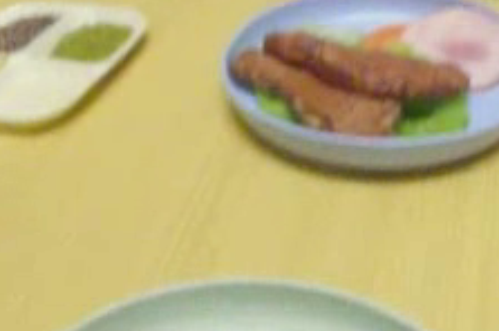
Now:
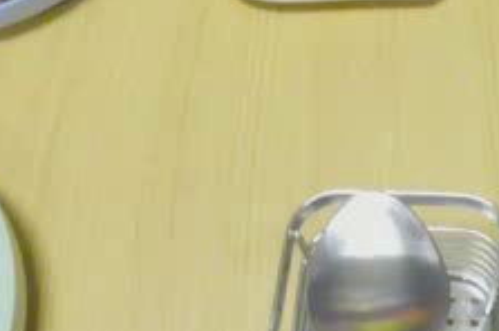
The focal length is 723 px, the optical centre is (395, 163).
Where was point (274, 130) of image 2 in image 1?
out of view
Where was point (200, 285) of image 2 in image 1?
out of view
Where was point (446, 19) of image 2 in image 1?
out of view
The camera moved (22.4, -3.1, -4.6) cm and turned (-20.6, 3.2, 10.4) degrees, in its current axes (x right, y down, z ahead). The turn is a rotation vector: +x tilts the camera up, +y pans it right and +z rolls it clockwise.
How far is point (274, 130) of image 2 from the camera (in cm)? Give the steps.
Same point in image 1: out of view, so can't triangulate
Depth: about 37.8 cm
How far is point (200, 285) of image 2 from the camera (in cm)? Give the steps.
Same point in image 1: out of view, so can't triangulate
Depth: about 33.4 cm
